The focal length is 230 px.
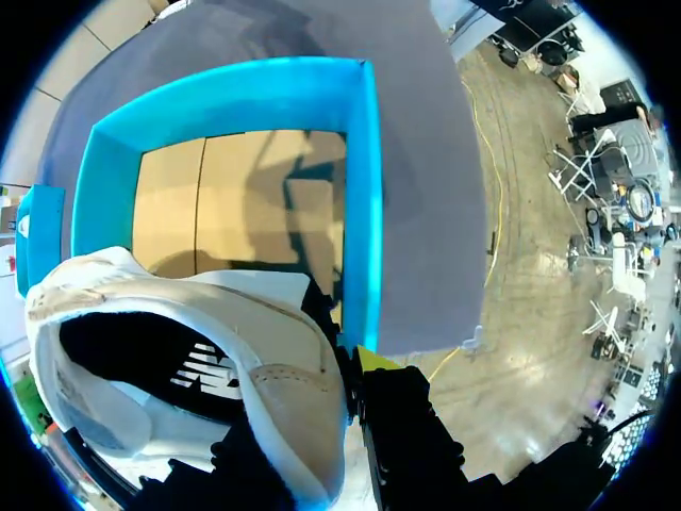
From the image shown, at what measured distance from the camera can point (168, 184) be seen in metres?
0.26

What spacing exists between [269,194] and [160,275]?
0.713 feet

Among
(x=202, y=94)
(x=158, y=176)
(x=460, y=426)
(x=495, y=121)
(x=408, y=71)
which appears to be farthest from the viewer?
(x=460, y=426)

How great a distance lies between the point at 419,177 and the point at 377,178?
0.18 meters

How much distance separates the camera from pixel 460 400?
122.2cm

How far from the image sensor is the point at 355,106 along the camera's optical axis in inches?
7.67

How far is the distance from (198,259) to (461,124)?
18.96 inches

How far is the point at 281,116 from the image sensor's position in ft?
0.78

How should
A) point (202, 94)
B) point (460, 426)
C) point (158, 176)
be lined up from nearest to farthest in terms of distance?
point (202, 94)
point (158, 176)
point (460, 426)

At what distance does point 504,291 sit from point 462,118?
133.6 cm

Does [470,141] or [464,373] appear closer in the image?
[470,141]

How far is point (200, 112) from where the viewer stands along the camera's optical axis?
196 millimetres

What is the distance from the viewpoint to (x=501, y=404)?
4.246 ft

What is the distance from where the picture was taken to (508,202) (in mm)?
1154

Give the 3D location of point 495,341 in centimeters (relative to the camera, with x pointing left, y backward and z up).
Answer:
(-108.6, -121.5, -56.1)

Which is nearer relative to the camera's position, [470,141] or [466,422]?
[470,141]

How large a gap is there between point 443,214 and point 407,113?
0.567 feet

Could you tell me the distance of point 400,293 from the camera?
310 millimetres

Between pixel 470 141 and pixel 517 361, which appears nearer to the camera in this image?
pixel 470 141

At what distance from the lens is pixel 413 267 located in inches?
12.19

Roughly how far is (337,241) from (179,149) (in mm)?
296

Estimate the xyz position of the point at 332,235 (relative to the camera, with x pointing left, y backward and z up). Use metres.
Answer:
(0.008, -0.290, 0.032)

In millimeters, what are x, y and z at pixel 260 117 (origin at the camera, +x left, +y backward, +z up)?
(102, -236, 185)
